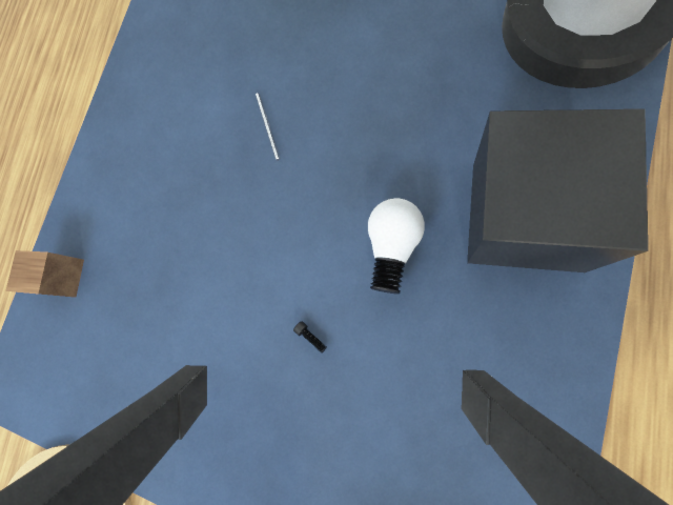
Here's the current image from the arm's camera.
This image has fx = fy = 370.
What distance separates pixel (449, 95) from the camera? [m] 0.230 meters.
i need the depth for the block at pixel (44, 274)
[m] 0.240 meters.
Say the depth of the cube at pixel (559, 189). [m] 0.150 meters.
